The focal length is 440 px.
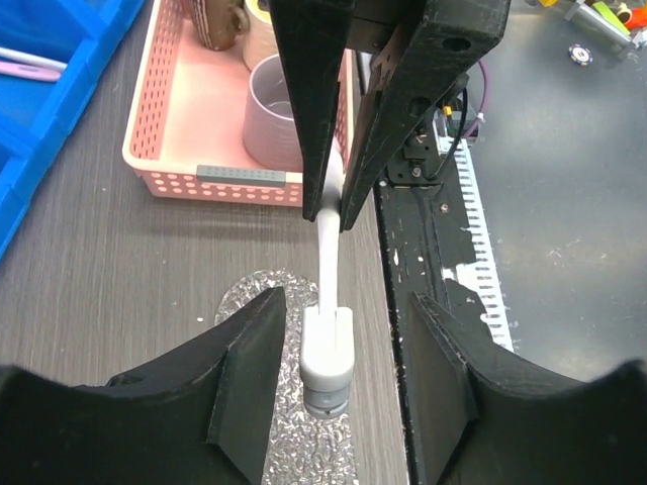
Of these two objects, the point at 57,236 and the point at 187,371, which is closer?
the point at 187,371

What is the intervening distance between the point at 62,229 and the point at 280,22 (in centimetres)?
41.2

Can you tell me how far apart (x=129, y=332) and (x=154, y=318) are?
0.024 meters

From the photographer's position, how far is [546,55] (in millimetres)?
647

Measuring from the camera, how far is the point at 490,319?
47.1 cm

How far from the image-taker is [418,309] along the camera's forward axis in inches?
4.95

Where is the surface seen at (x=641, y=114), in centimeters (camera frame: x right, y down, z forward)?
(48.5, -19.5, 63.1)

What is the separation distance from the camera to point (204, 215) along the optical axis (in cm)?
47.3

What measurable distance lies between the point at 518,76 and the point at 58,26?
1.903 ft

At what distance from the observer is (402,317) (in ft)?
1.513

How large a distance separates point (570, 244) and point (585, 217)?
5.0 centimetres

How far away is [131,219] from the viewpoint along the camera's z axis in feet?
1.511

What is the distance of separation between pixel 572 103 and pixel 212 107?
507 mm

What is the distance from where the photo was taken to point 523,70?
0.627 m

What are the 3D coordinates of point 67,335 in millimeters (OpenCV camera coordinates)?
(-232, 85, 410)

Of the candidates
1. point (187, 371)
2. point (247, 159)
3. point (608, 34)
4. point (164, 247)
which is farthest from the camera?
point (608, 34)

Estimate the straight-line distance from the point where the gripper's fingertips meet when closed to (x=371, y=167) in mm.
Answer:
55

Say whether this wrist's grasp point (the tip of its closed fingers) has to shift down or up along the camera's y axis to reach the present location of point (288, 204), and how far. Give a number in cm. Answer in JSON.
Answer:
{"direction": "up", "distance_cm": 6.0}

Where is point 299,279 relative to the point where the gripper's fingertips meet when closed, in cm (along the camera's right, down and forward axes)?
(-3.0, 2.0, 31.2)

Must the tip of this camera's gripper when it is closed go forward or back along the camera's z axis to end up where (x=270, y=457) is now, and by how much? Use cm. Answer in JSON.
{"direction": "forward", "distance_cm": 24.4}

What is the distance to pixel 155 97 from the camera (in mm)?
464

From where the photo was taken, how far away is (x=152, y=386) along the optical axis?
6.6 cm

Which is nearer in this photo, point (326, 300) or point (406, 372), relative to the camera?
point (326, 300)

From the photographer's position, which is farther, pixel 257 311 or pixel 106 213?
pixel 106 213

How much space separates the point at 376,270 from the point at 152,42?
327 millimetres

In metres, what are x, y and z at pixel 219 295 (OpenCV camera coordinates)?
(-0.102, 0.053, 0.444)

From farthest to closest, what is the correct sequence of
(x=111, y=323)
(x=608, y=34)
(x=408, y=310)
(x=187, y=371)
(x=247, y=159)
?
(x=608, y=34), (x=247, y=159), (x=111, y=323), (x=408, y=310), (x=187, y=371)
